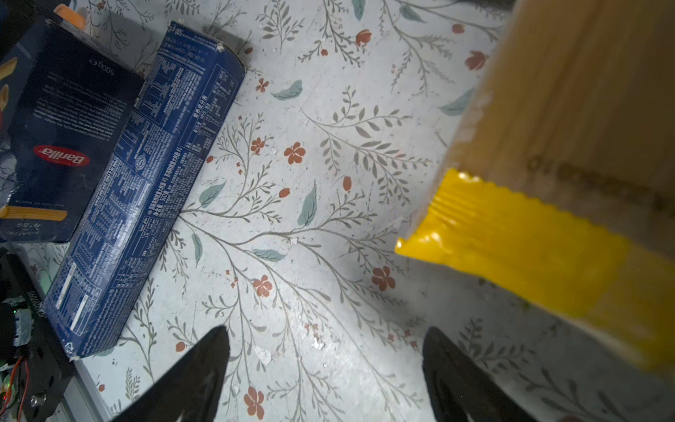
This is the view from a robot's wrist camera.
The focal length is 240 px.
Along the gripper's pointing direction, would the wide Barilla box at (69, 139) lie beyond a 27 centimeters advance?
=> No
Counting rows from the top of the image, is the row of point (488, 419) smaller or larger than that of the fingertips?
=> Larger
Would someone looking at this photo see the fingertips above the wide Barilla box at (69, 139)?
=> No
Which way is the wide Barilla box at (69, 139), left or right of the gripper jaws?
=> Left
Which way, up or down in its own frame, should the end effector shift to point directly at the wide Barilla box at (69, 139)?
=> Up
